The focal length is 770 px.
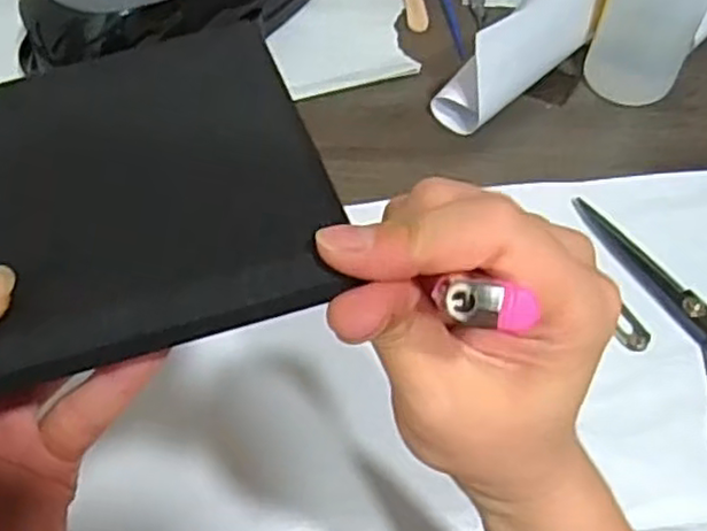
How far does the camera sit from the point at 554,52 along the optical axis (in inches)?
26.26

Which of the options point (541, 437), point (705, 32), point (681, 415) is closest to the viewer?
point (541, 437)

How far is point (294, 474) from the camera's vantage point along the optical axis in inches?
19.21

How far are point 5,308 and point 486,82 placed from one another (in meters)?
0.487

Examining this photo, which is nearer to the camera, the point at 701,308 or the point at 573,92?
the point at 701,308

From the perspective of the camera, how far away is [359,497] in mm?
481

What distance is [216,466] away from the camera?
485mm

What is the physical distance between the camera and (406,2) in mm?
738

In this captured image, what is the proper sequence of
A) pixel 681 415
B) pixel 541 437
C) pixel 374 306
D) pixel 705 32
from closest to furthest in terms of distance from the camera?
pixel 374 306, pixel 541 437, pixel 681 415, pixel 705 32

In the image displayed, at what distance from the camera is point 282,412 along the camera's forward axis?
1.655 ft

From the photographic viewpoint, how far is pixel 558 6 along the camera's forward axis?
2.084 feet

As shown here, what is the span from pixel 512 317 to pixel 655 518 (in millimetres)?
381

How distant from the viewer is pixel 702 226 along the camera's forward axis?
0.583 m

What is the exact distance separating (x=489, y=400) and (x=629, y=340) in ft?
1.182

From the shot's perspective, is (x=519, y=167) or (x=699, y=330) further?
(x=519, y=167)

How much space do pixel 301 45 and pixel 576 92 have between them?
0.812 ft

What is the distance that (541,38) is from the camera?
2.110 feet

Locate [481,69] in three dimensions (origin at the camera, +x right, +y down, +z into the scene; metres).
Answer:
(0.100, -0.153, 0.611)

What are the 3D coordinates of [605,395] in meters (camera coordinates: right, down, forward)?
(0.172, 0.089, 0.536)

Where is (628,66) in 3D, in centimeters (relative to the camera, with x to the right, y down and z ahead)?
(23.0, -16.7, 65.9)

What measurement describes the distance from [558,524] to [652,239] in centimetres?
36.6

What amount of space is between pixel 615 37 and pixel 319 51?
0.253 metres

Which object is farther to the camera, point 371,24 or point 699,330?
point 371,24
